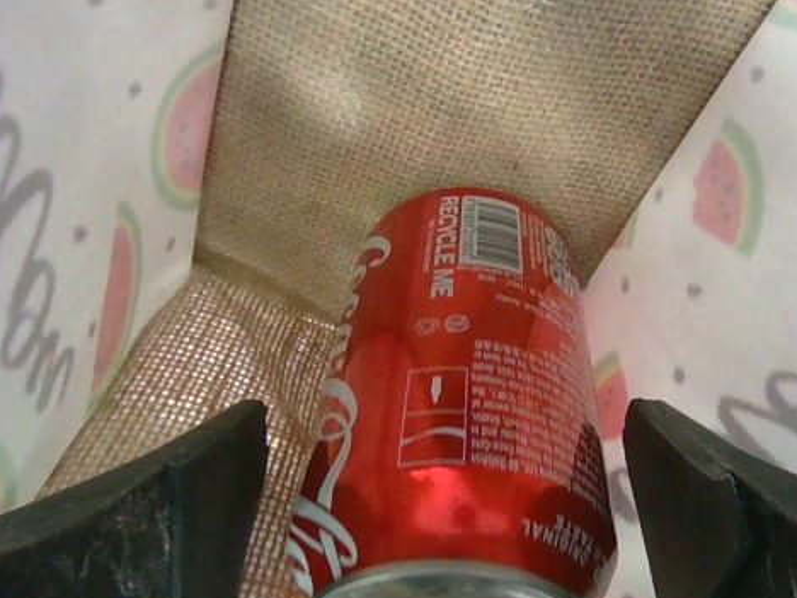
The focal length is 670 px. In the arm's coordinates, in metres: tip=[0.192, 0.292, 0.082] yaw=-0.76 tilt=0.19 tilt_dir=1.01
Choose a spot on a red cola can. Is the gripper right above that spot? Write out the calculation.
Red cola can: pixel (450, 546)
Going straight down, the gripper lands at: (447, 409)
Offset right in the image ~ 0.002 m
Offset up in the image ~ 0.011 m (measured parallel to the ground, though from here the point appears below the landing spot)
Image right, in the arm's axes = (cos(yaw), sin(yaw)) = (cos(-0.76), sin(-0.76)) = (0.725, -0.689)
Image up, in the arm's axes = (-sin(yaw), cos(yaw)) = (0.689, 0.725)
Move = offset right * image right + offset up * image up = 0.002 * (0.725, -0.689) + 0.011 * (0.689, 0.725) = (0.009, 0.007) m
Target = tip + move = (0.192, 0.292) + (0.009, 0.007) = (0.201, 0.299) m
Distance to move = sqrt(0.009**2 + 0.007**2) = 0.011 m
Lined up (within 0.02 m)? 0.011 < 0.02, so yes
